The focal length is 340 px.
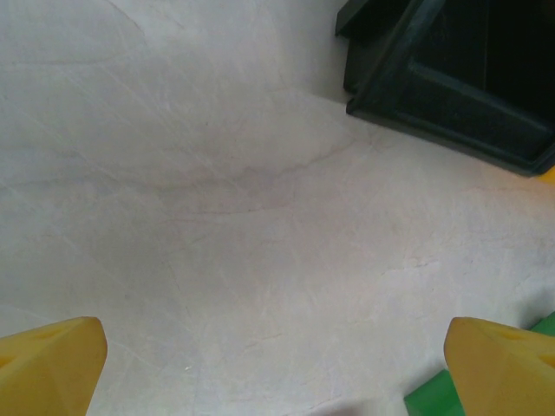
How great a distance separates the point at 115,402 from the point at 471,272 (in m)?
0.191

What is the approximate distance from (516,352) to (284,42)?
15.3 centimetres

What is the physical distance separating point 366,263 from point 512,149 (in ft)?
0.299

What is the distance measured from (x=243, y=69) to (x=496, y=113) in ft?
0.384

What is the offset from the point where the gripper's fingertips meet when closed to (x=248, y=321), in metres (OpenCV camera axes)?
(-0.011, 0.013, 0.052)

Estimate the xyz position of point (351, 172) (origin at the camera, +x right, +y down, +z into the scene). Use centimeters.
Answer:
(4.0, -1.8, 17.2)

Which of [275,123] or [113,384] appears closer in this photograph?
[113,384]

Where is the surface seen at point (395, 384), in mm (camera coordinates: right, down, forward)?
(62, 88, 170)

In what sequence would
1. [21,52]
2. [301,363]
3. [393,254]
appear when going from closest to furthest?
[21,52], [301,363], [393,254]

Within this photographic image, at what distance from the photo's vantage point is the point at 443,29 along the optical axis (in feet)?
0.668

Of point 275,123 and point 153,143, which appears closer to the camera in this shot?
point 153,143

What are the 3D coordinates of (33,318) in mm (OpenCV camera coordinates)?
(-83, 38, 117)

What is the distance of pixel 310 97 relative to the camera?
167 millimetres

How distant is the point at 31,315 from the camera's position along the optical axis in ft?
0.383

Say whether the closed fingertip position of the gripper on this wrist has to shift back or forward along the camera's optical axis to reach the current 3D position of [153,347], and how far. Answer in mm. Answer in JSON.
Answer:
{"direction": "forward", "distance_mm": 37}

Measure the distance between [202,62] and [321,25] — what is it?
0.224 ft

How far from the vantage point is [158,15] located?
5.63 inches

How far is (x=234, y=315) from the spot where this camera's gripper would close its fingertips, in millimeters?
54

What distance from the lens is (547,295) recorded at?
220mm

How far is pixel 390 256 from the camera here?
176 mm

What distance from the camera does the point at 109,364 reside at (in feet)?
0.407

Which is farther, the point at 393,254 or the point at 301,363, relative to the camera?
the point at 393,254

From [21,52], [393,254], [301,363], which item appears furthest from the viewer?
[393,254]

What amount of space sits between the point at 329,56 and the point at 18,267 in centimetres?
16.3

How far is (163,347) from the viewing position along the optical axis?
0.431 ft

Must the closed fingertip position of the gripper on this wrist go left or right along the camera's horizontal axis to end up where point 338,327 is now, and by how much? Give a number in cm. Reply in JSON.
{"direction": "right", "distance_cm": 3.1}

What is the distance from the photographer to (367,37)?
15.8cm
